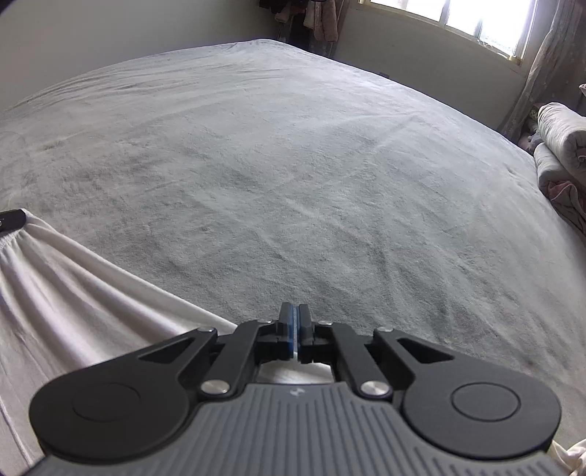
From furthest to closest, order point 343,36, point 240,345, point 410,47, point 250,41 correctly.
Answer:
1. point 343,36
2. point 410,47
3. point 250,41
4. point 240,345

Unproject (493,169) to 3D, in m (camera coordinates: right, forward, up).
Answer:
(0.451, 0.481, 0.167)

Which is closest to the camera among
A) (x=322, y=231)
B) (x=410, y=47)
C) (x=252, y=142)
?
(x=322, y=231)

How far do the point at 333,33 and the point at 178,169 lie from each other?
2.200 metres

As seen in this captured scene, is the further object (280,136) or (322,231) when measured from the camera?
(280,136)

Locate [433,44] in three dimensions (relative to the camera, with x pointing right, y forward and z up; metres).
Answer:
(1.058, 1.466, 1.519)

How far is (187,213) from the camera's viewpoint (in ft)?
0.749

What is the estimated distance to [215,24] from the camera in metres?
1.420

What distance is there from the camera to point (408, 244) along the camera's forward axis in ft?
0.813

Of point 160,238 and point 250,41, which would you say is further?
point 250,41

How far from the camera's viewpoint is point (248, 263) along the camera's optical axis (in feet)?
0.666

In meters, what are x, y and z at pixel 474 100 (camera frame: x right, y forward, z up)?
(1.356, 1.522, 1.083)

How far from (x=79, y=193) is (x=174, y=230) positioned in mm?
140

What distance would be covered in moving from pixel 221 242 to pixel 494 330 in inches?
10.03

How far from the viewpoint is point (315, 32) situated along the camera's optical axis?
5.583 feet

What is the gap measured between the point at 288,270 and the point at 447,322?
0.138 meters

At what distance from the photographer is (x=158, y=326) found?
0.441 feet

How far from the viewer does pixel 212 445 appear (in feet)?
0.124

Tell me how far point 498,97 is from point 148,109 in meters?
2.203

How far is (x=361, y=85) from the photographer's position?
75.7 centimetres

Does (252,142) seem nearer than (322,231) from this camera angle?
No

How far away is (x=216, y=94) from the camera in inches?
18.38

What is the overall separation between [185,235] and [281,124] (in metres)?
0.265
